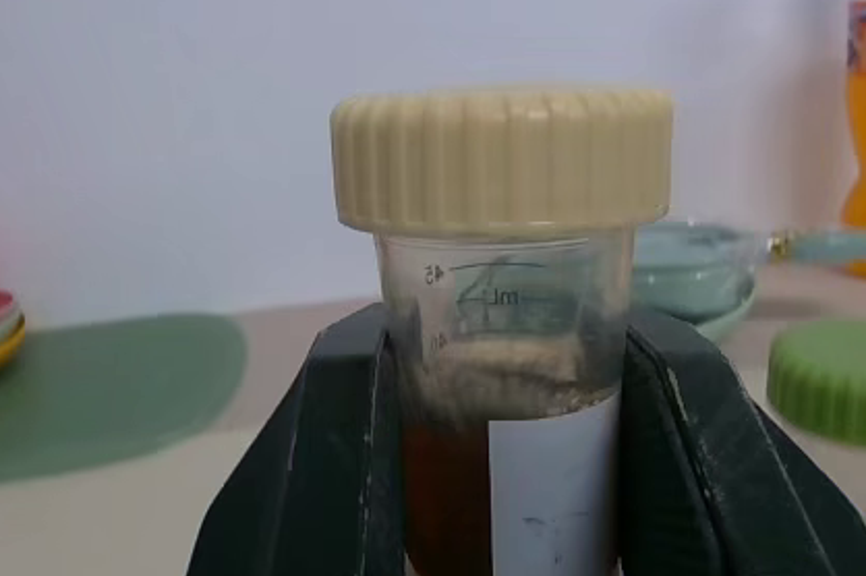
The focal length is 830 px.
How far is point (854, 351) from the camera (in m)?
0.149
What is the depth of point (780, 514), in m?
0.062
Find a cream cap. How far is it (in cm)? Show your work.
Pixel: (502, 160)
Opposite edges: (334, 161), (670, 161)
Apparent size = 670 − 334 = 336 px
Physical size ≈ 3.1 cm
Distance from the camera = focal length × physical size / apparent size = 830 × 3.1 / 336 = 7.7 cm
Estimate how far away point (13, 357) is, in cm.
51.7
